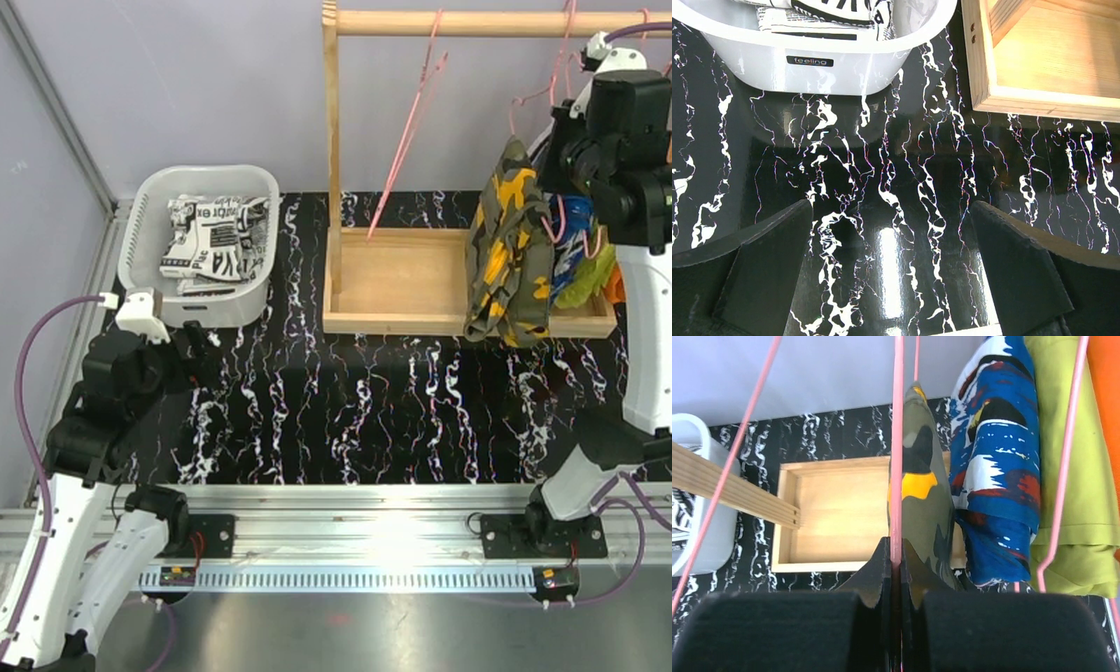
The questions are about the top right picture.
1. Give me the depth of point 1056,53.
It's 49.2cm away.
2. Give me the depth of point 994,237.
It's 11.7cm away.
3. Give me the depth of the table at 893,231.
It's 35.8cm away.
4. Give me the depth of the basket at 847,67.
It's 29.0cm away.
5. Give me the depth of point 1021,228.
It's 10.2cm away.
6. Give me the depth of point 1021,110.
It's 43.4cm away.
